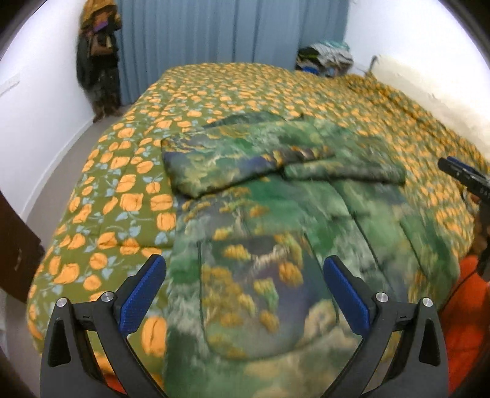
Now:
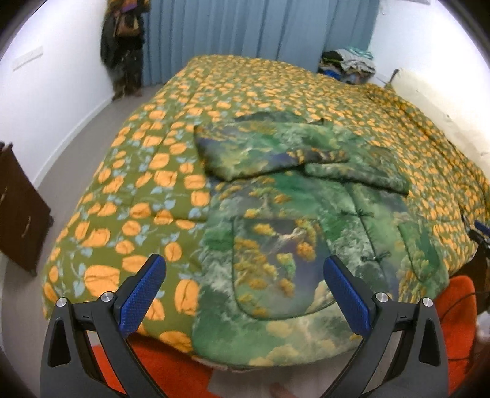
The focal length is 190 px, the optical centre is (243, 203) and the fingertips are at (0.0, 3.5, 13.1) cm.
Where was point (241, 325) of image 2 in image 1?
[215, 369]
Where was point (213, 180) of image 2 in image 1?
[180, 199]
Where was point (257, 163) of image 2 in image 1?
[226, 173]
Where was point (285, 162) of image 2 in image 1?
[260, 167]
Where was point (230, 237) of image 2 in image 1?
[197, 266]
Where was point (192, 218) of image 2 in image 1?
[159, 245]
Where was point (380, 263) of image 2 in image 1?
[383, 271]
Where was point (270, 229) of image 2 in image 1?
[244, 251]
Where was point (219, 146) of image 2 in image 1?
[184, 159]
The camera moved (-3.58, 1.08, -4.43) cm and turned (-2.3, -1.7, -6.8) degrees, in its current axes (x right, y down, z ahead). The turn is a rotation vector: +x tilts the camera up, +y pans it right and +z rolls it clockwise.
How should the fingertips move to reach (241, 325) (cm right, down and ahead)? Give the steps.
Same point in image 1: (215, 369)
Lens distortion: too large to triangulate
Depth by eye ≈ 16.7 cm
Right of the camera ≈ -0.2 cm
Down from the camera ≈ 12.6 cm
From the fingertips = (right, down, depth) − fingertips = (-0.2, 12.6, 16.7) − (0.0, 3.5, 13.1) = (-0.2, 9.1, 3.6) cm
Would the fingertips close on that exact spot? no
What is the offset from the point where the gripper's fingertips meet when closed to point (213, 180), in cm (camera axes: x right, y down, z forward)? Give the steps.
Same point in image 1: (180, 199)
Lens distortion: too large to triangulate
Depth by eye ≈ 34.2 cm
Right of the camera = (x − centre x) × depth / focal length = (213 − 243) × 34.2 / 190 = -5.4 cm
Down from the camera = (y − centre y) × depth / focal length = (180 − 203) × 34.2 / 190 = -4.1 cm
From the fingertips = (right, down, depth) − fingertips = (-5.4, -4.1, 34.2) − (0.0, 3.5, 13.1) = (-5.4, -7.6, 21.1) cm
Would the fingertips close on that exact spot? no
